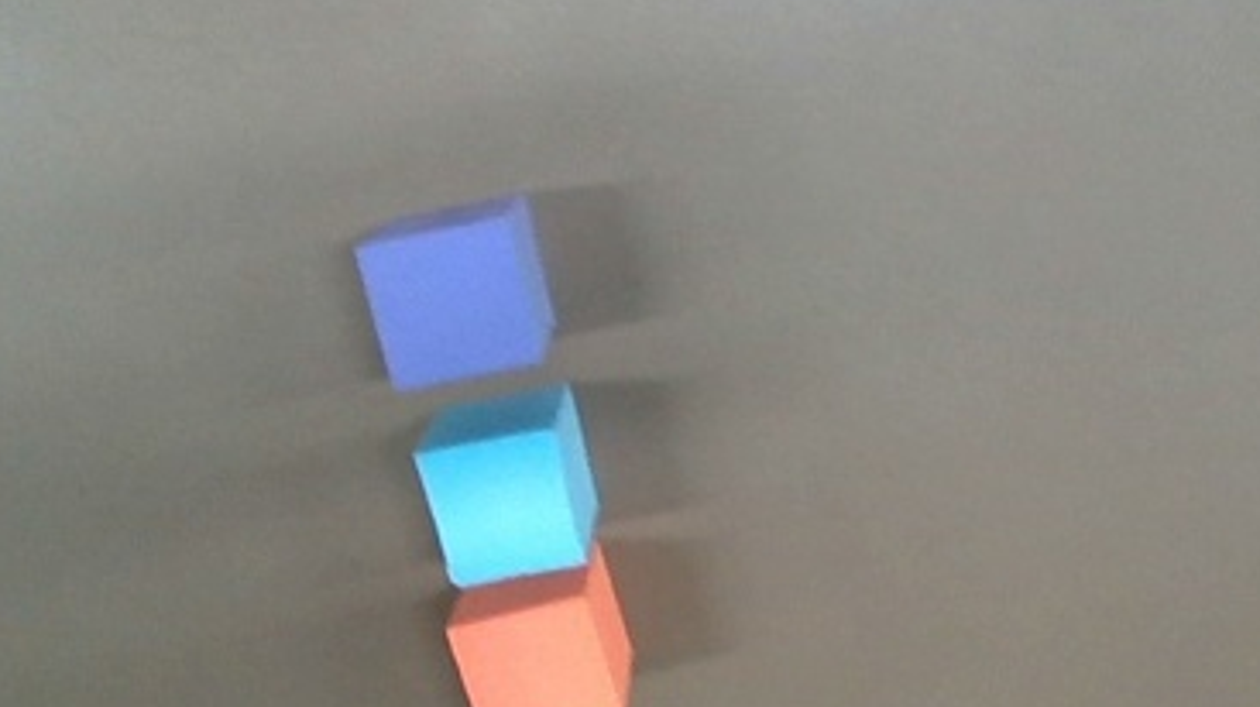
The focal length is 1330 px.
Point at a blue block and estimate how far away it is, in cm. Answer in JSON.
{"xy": [502, 465], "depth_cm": 54.5}
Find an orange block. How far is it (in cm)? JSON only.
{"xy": [540, 643], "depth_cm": 56.6}
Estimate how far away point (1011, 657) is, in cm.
64.1
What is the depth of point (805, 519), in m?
0.619
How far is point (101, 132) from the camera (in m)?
0.563
